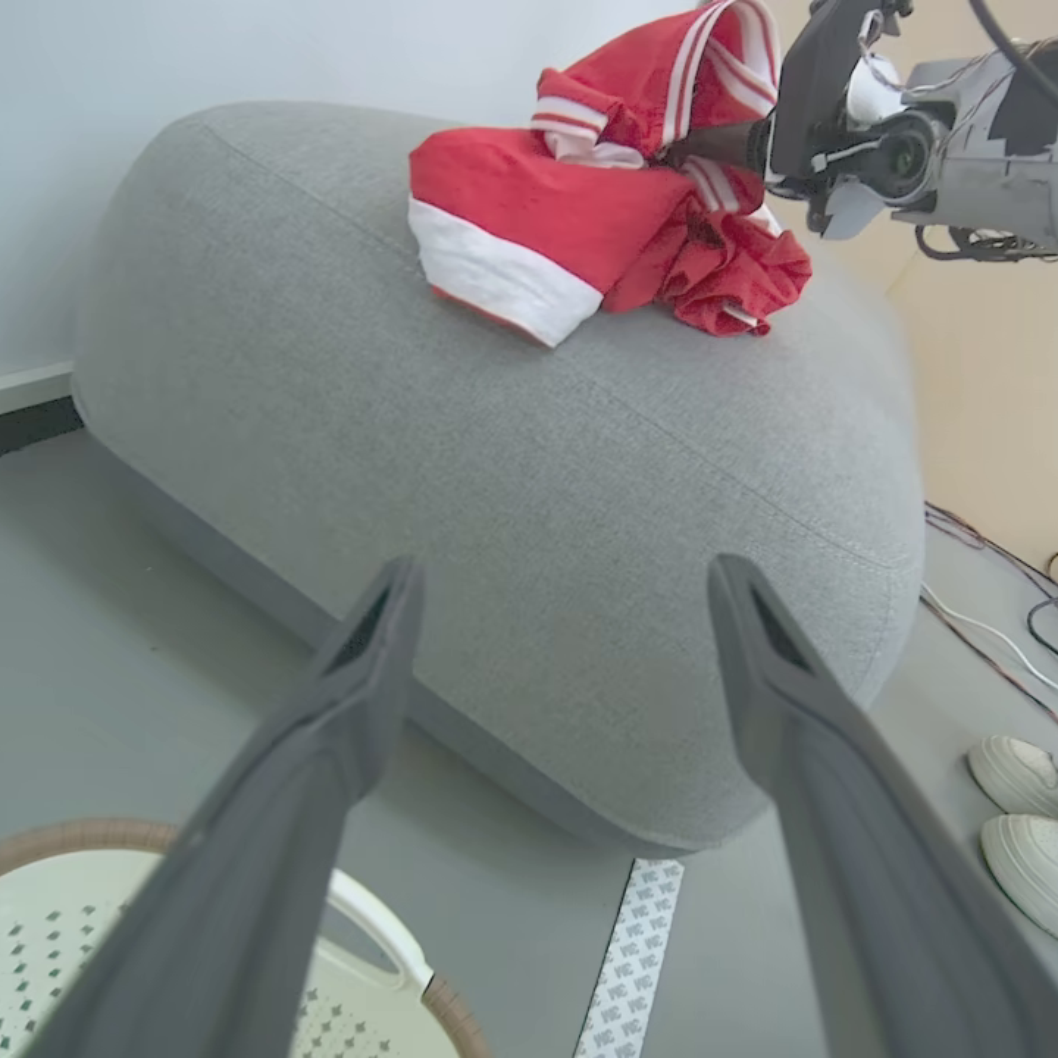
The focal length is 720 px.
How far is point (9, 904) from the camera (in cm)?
26.6
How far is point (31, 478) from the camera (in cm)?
56.9
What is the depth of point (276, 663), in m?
0.546
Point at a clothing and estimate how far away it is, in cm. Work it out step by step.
Pixel: (570, 229)
Edges: (408, 215), (736, 167)
Apparent span = √((736 - 408)² + (215 - 167)²) = 331 px
Physical span ≈ 18.9 cm
Distance from the camera = focal length × physical span / apparent span = 720 × 18.9 / 331 = 41.1 cm
